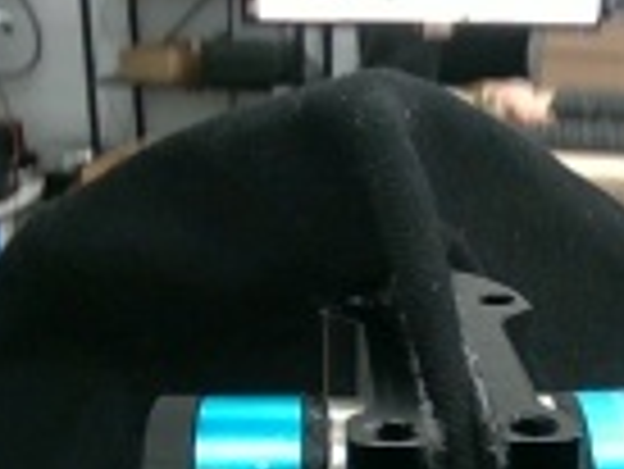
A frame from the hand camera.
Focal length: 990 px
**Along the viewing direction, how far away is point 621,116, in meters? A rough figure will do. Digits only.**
1.7

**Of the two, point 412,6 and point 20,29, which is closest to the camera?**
point 412,6

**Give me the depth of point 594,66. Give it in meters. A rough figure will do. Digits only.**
2.5

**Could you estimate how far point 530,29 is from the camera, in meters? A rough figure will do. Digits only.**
1.7

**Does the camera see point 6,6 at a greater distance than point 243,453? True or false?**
True.

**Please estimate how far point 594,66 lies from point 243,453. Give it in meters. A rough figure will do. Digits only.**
2.5

